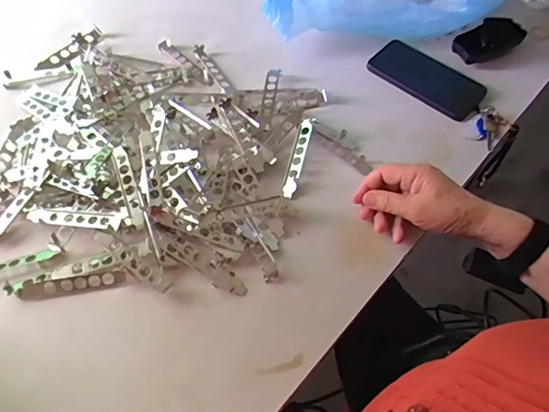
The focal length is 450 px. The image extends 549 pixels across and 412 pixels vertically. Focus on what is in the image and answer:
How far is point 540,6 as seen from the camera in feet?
2.277

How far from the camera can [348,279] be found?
50.8 centimetres

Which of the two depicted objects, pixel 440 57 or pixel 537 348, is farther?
pixel 440 57

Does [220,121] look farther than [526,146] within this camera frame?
No

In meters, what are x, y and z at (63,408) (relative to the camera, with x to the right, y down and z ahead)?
(-0.212, 0.204, 0.448)

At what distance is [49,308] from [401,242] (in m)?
0.405

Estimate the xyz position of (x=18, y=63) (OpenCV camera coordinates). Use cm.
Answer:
(-40.1, -22.3, 69.6)

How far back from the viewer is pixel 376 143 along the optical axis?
597 mm

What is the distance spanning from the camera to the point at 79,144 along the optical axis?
0.598 metres

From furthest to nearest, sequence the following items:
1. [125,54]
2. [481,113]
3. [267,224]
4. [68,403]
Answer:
[125,54]
[481,113]
[267,224]
[68,403]

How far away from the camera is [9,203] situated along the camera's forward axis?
567mm

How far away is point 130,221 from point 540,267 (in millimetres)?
454

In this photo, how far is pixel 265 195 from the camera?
0.551 metres

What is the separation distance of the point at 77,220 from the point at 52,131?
15.4 centimetres

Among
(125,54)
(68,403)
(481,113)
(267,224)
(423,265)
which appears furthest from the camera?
(423,265)

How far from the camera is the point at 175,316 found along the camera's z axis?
48.9 centimetres

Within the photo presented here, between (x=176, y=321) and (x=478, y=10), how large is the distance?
0.545 metres

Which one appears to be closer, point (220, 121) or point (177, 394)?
point (177, 394)

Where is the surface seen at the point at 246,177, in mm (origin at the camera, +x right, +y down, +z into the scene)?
(-34, -35, 558)

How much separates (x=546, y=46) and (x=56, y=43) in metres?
0.759

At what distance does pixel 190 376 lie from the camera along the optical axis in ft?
1.506

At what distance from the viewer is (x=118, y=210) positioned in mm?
556

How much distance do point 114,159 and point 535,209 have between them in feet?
4.272
